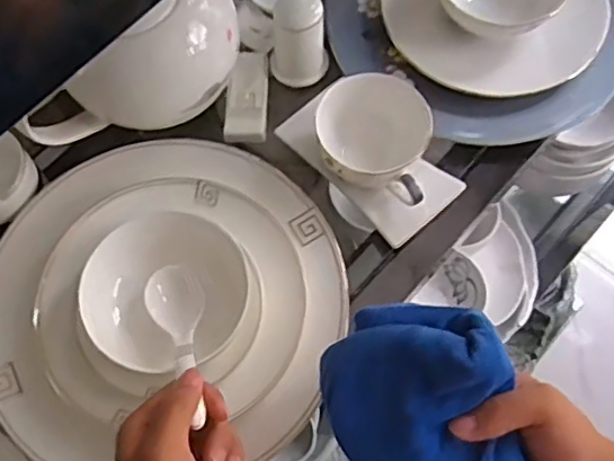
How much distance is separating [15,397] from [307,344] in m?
0.215

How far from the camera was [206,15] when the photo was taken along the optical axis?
1.692ft

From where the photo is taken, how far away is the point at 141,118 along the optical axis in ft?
1.730

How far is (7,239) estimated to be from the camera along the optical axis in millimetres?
508

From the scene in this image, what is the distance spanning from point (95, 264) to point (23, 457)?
145mm

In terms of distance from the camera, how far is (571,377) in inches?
54.26

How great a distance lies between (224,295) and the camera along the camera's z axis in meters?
0.460

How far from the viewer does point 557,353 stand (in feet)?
4.595

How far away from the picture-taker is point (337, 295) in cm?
49.1

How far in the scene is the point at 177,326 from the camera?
17.89 inches

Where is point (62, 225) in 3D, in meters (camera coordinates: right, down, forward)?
(-0.197, -0.002, 0.517)

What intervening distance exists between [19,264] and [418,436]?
33.0cm

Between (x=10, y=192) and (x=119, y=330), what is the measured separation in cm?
15.8

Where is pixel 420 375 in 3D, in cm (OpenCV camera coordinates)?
(6.2, 8.1, 36.1)

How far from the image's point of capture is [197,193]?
0.514 metres

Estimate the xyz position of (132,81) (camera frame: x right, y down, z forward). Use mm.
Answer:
(-138, -115, 515)
